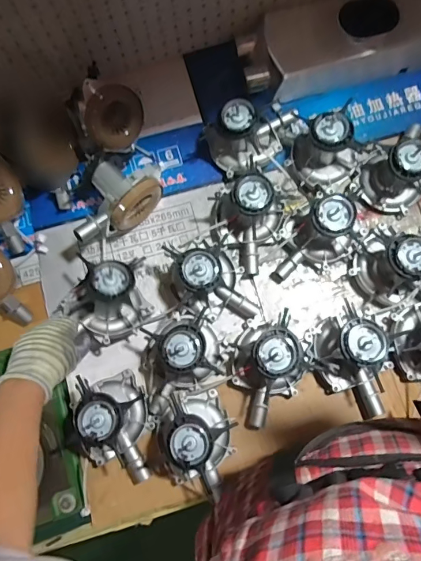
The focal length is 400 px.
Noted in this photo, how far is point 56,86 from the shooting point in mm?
711

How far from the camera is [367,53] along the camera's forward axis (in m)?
0.684

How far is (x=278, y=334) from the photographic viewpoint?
0.548 m

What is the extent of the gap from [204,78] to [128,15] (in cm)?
16.1

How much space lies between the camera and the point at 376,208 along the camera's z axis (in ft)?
2.190

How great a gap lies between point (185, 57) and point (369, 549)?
2.576ft

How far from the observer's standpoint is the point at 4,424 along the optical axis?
427mm

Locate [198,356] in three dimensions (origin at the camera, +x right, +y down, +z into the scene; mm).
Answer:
(-17, 104, 548)

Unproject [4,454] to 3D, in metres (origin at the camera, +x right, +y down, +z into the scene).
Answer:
(-0.204, 0.172, 0.400)

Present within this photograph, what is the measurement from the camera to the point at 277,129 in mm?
684

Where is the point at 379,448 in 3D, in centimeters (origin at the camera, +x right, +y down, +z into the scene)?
(15.0, 14.9, 35.7)

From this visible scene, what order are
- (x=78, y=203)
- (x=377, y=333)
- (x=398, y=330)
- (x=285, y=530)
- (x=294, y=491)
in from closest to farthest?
(x=285, y=530), (x=294, y=491), (x=377, y=333), (x=398, y=330), (x=78, y=203)

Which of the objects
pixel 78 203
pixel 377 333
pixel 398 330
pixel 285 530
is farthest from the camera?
pixel 78 203

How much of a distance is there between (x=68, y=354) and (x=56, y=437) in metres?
0.148

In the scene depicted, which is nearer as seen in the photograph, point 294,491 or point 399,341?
point 294,491

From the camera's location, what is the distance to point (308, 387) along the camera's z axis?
0.625 metres

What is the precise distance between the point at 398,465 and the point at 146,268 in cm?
45.9

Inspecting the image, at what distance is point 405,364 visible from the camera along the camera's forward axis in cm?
60.3

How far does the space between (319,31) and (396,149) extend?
0.257 m

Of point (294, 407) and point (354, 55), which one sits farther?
point (354, 55)

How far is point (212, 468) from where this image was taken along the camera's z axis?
58.3 cm

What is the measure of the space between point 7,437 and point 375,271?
0.541 m
